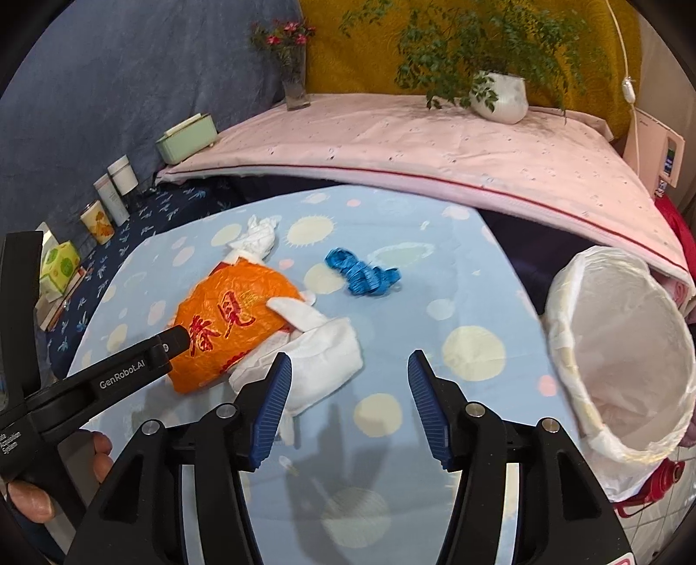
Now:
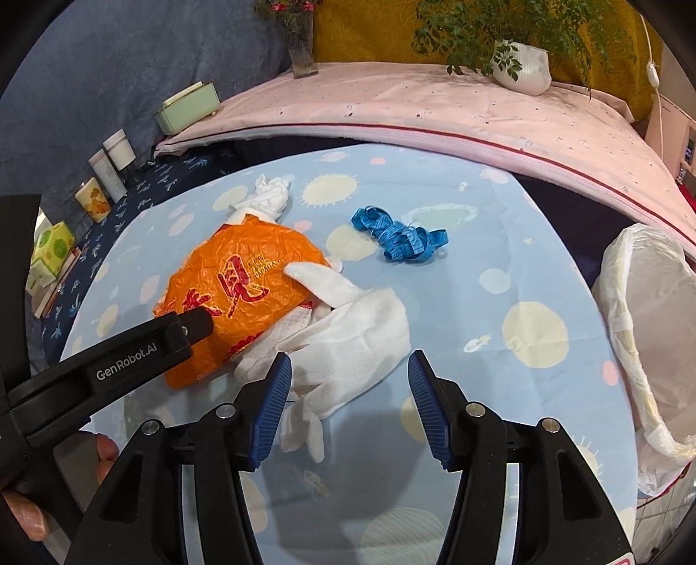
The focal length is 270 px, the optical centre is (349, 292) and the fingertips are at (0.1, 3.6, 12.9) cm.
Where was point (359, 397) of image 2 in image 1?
[323, 399]
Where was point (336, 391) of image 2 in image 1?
[303, 394]
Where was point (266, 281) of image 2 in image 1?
[254, 311]
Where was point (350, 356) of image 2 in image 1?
[314, 368]
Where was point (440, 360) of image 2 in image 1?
[390, 373]
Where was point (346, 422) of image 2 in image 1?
[313, 419]
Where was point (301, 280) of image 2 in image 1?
[279, 311]
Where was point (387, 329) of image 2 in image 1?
[341, 349]
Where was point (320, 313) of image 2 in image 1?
[295, 336]
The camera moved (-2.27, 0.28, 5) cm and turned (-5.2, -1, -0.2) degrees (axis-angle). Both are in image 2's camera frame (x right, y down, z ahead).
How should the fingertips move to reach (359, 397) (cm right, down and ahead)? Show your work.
Match in image 1: (323, 399)
Lens distortion: too large to triangulate
Estimated depth ~ 15.0 cm
Right of the camera ~ 0.6 cm
Down from the camera ~ 6.2 cm
Offset = (right, down, depth) - fingertips = (0.6, 6.2, 15.0) - (0.1, 3.6, 12.9) = (0.5, 2.6, 2.1) cm
Between the fingers? no
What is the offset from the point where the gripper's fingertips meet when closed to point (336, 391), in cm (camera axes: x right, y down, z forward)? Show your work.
Match in image 1: (303, 394)
Lens distortion: too large to triangulate
Estimated depth ~ 13.3 cm
Right of the camera ~ -0.7 cm
Down from the camera ~ 5.1 cm
Offset = (right, down, depth) - fingertips = (-0.7, 5.1, 13.3) - (0.1, 3.6, 12.9) = (-0.8, 1.5, 0.4) cm
Between the fingers? maybe
